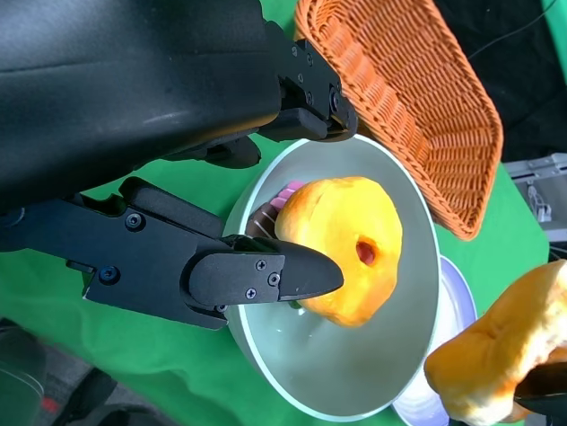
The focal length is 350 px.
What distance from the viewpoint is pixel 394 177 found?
30.5 cm

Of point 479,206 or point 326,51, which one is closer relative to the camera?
point 326,51

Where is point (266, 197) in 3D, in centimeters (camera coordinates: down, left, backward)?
(-1.3, 1.4, -29.2)

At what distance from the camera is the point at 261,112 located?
0.092m

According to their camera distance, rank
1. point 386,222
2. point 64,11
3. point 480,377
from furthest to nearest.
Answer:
point 386,222 > point 480,377 > point 64,11

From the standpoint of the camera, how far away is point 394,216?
26.9 cm

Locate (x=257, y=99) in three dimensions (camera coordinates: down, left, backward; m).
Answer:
(-0.029, 0.007, -0.091)

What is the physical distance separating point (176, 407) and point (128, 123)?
0.264 meters

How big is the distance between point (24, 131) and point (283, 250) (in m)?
0.086

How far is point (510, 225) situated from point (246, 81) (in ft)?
2.166

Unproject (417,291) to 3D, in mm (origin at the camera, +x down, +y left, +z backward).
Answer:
(70, -120, -313)

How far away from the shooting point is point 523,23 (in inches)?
28.00

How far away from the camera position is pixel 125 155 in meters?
0.070

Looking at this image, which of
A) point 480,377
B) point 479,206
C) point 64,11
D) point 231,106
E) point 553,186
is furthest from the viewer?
point 553,186

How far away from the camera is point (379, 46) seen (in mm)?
414

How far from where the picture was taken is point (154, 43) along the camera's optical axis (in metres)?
0.069

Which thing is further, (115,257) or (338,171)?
(338,171)

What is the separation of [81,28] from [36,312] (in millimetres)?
226

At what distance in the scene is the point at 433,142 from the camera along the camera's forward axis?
0.470 metres

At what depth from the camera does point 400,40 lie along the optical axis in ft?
1.322

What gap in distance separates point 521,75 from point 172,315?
37.68 inches

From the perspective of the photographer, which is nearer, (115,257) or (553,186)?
(115,257)

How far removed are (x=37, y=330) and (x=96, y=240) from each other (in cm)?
18.6
